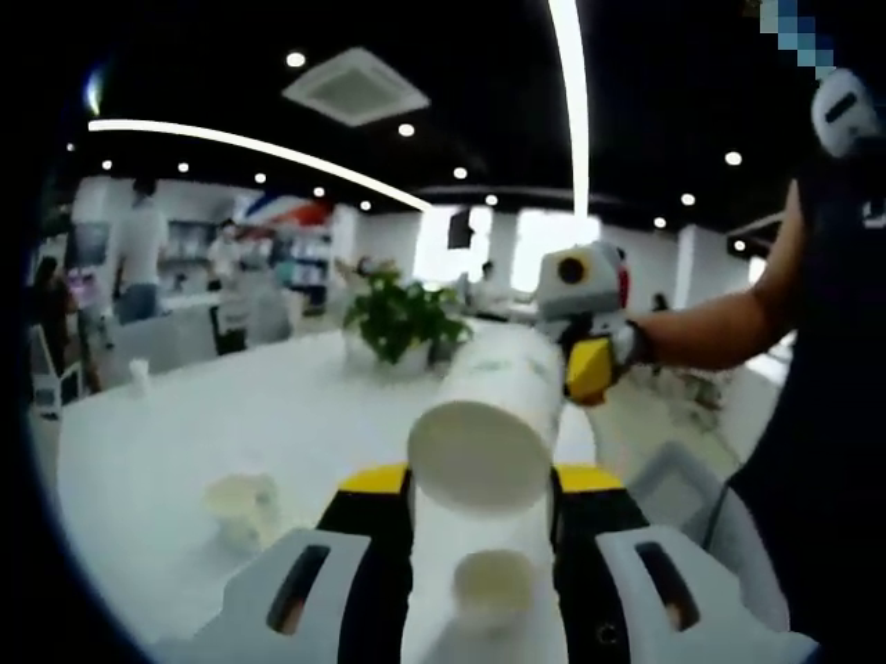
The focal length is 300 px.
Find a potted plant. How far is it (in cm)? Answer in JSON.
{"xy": [407, 324], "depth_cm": 78.3}
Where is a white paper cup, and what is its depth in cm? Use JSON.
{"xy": [493, 581], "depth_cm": 18.4}
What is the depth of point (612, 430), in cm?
218.4
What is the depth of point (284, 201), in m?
4.235
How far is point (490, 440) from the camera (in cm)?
10.2
